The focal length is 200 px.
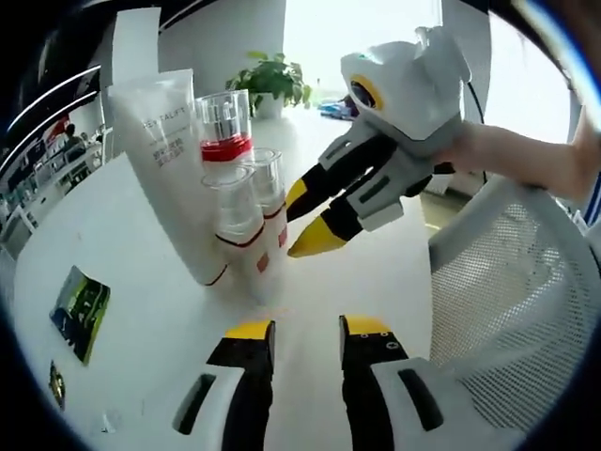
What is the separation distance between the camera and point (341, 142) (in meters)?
0.164

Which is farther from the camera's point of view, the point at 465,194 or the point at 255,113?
the point at 465,194

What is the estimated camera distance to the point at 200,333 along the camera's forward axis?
0.143 metres

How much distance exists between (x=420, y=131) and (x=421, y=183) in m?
0.038

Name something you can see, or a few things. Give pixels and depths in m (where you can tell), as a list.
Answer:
- tall white tube (169, 159): 0.086 m
- red band (226, 149)
- round white table (140, 357)

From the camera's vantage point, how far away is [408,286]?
0.622 feet

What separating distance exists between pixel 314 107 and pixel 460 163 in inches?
51.39

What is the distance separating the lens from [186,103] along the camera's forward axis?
0.289ft

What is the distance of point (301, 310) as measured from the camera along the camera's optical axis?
17.1 centimetres

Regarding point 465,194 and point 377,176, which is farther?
point 465,194

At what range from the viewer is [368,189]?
0.134 m

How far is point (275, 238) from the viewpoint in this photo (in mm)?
157

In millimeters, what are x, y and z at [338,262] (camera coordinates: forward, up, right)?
(215, -41, 37)

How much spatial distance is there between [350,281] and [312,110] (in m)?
1.150

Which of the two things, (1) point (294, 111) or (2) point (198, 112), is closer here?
(2) point (198, 112)

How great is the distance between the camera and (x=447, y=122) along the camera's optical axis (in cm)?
8.3

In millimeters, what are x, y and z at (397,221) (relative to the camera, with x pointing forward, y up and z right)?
(275, 6, 139)

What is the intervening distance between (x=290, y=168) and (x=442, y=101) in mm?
336
